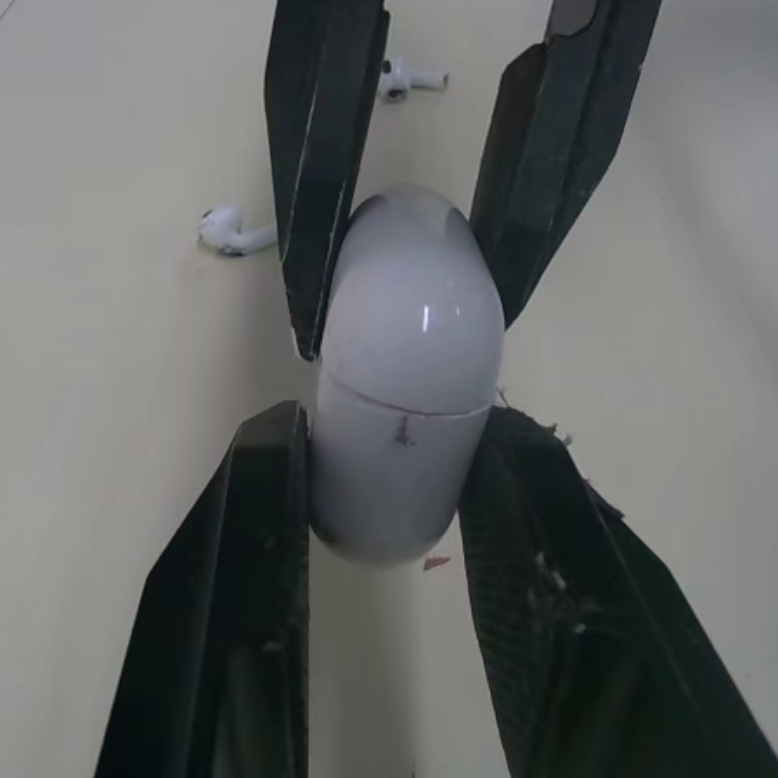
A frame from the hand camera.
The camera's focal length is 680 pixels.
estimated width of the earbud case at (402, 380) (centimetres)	2.0
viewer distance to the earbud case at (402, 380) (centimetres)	7.3
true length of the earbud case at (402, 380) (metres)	0.052
